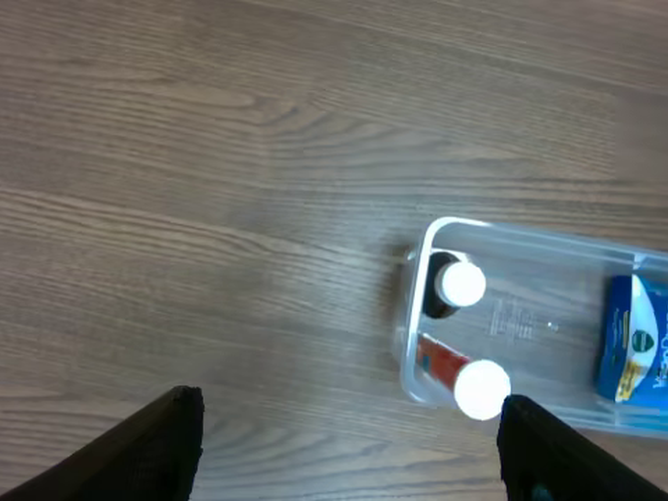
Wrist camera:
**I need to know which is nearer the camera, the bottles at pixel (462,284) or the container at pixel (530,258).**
The bottles

